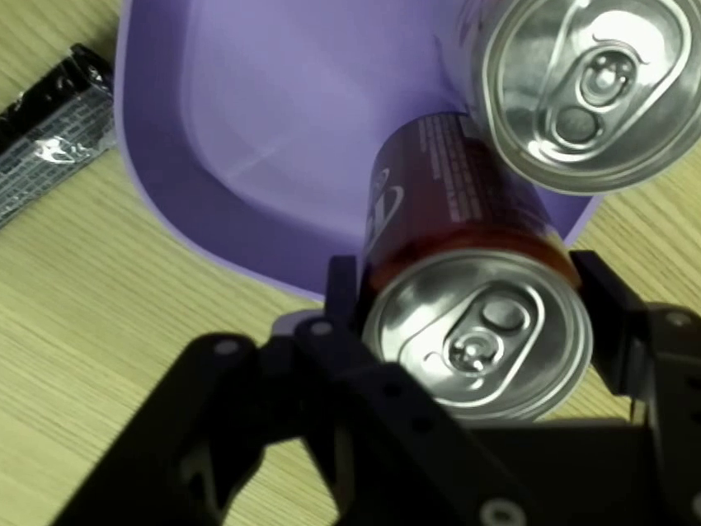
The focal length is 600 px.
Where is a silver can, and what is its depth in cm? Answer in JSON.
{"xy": [477, 321], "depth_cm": 14.1}
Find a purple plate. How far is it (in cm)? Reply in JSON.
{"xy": [279, 71], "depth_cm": 24.2}
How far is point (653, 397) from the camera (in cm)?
9.0
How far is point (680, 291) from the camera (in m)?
0.275
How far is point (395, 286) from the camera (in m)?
0.140
